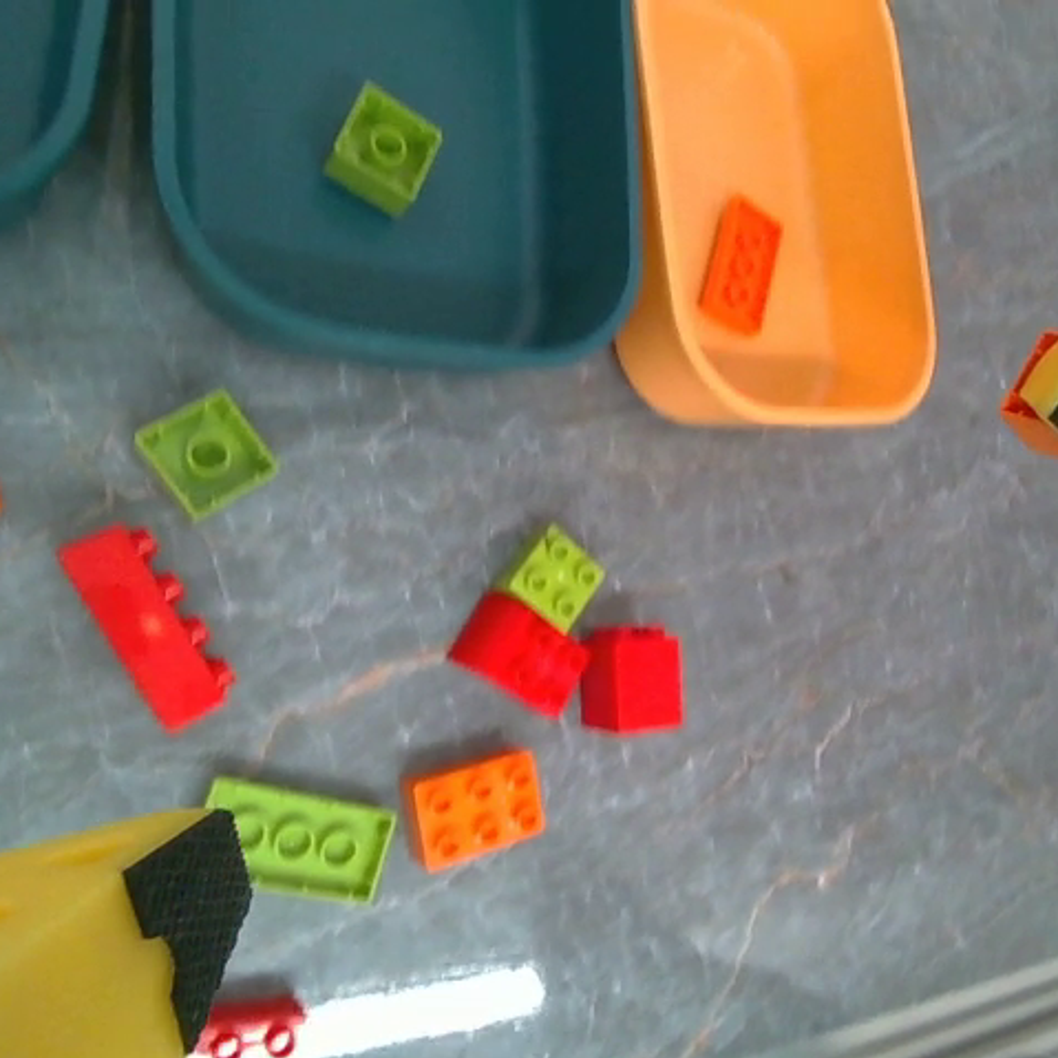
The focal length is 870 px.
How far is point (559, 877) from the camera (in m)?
0.36
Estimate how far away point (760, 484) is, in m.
0.45
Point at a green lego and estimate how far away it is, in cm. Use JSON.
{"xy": [308, 844], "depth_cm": 30.0}
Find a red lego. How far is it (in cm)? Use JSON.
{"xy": [182, 683], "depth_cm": 26.5}
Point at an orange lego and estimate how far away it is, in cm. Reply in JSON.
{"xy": [471, 811], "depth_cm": 32.4}
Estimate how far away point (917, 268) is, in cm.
43.1
